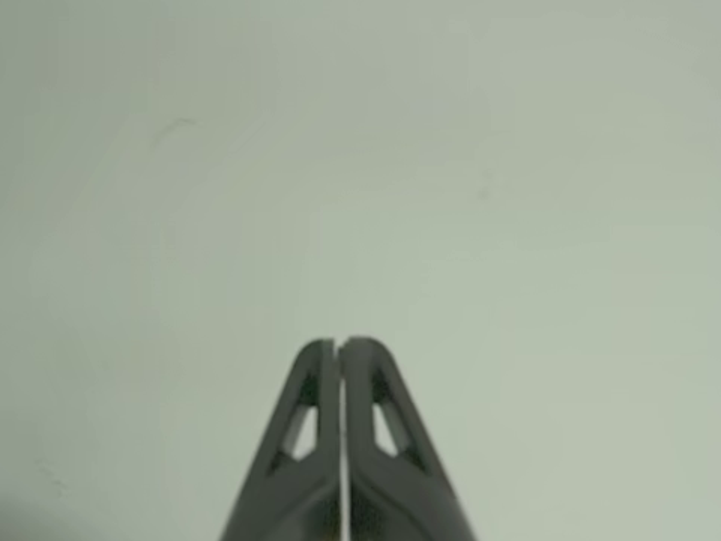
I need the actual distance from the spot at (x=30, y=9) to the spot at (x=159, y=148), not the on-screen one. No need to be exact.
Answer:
13 centimetres
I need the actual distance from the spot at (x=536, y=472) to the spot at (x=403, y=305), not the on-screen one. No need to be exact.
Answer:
24 centimetres
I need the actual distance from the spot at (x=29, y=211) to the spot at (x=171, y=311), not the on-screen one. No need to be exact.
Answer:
14 centimetres
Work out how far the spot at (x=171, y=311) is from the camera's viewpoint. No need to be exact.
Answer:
63 centimetres
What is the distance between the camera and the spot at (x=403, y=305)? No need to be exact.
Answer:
63 centimetres
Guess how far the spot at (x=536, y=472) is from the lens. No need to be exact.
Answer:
73 centimetres
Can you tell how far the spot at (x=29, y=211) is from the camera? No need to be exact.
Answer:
59 centimetres
